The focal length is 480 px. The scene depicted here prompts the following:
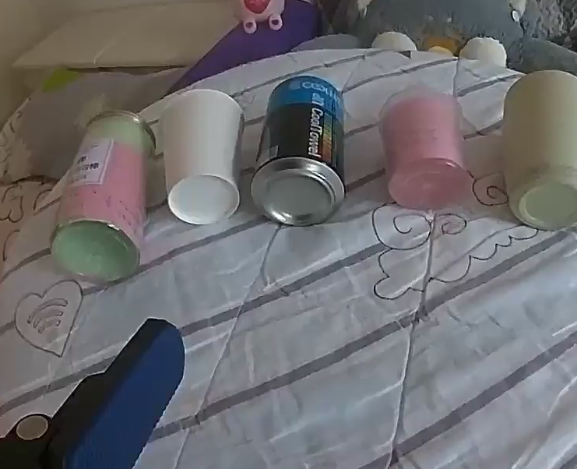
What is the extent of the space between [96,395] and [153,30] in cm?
144.5

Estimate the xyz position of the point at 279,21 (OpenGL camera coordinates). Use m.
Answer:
(-0.030, 0.433, -0.921)

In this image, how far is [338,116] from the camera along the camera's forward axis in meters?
0.354

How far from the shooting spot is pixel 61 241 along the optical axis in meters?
0.300

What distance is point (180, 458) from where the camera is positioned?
234mm

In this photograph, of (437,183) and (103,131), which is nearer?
(437,183)

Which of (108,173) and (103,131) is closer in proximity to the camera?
(108,173)

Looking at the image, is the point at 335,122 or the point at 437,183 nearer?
the point at 437,183

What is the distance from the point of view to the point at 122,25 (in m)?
1.422

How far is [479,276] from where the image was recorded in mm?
279

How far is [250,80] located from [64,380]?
351 mm

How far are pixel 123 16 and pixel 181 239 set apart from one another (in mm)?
1447

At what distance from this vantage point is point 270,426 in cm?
24.0

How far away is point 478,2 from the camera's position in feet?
2.593

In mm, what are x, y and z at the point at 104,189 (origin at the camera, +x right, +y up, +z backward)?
(-126, 27, -309)

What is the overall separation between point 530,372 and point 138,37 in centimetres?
139.5

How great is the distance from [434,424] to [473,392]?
0.092ft

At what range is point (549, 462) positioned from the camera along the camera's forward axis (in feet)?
0.627

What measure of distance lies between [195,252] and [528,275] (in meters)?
0.223

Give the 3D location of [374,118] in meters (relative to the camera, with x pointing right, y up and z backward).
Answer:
(0.074, 0.102, -0.411)

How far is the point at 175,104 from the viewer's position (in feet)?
1.165

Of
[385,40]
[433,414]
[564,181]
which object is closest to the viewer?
[433,414]

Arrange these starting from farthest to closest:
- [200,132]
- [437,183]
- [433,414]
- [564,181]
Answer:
[200,132], [437,183], [564,181], [433,414]
